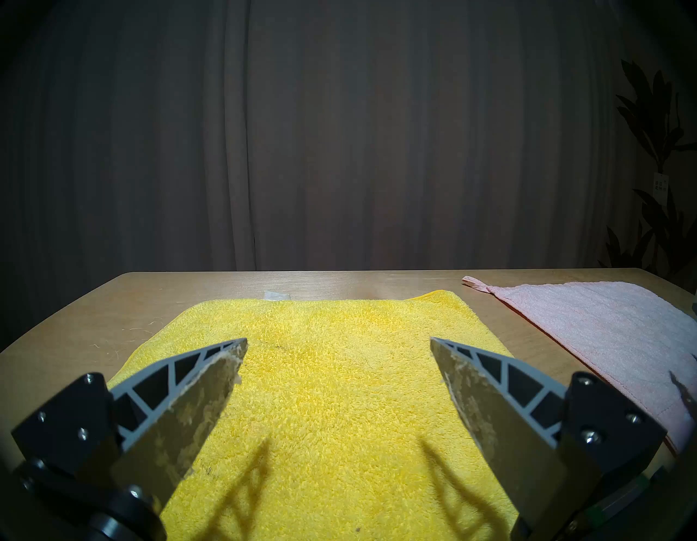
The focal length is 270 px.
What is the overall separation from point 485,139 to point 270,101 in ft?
2.58

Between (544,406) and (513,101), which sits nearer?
(544,406)

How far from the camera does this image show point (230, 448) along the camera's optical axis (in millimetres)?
138

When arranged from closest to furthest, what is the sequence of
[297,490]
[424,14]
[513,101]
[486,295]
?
[297,490]
[486,295]
[424,14]
[513,101]

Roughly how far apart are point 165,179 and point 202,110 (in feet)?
0.93

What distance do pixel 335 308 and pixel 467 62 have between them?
41.34 inches

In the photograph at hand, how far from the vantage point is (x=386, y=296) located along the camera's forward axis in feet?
1.23

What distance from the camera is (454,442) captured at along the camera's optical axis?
0.14 meters

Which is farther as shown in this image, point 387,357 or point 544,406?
point 387,357

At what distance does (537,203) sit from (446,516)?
1205 millimetres

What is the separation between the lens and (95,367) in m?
0.20

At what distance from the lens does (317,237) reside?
1.00 metres

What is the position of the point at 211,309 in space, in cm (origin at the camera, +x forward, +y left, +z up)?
(30.1, 15.6, -4.8)

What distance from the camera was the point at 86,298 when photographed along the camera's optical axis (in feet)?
1.10

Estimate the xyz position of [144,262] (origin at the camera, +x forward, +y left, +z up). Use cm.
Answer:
(97.9, 79.8, 2.6)

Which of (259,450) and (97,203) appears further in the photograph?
(97,203)

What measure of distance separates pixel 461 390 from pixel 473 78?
3.739 ft

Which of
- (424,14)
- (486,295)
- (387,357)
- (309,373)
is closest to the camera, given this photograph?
(309,373)

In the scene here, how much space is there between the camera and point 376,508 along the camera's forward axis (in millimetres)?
109

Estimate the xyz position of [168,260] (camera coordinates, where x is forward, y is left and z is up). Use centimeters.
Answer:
(98.0, 69.0, 3.4)

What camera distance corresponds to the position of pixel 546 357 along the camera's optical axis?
0.23 m

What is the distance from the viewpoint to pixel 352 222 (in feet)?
3.25

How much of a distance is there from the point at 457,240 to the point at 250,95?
3.055ft
